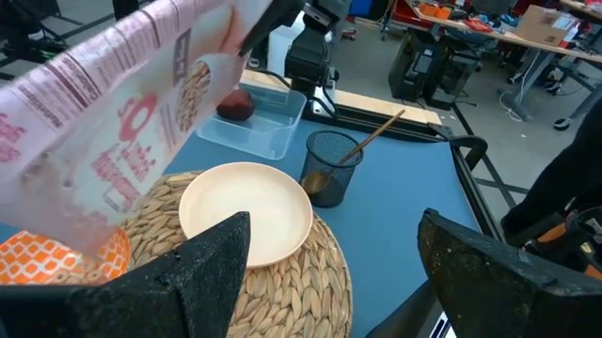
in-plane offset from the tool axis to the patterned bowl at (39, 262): left 28.5 cm, down 14.3 cm
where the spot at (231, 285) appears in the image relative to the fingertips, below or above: below
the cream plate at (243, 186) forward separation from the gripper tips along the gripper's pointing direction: 34.1 cm
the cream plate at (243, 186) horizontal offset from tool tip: left 10.4 cm
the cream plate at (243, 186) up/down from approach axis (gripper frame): down 13.4 cm
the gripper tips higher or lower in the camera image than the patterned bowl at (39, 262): higher
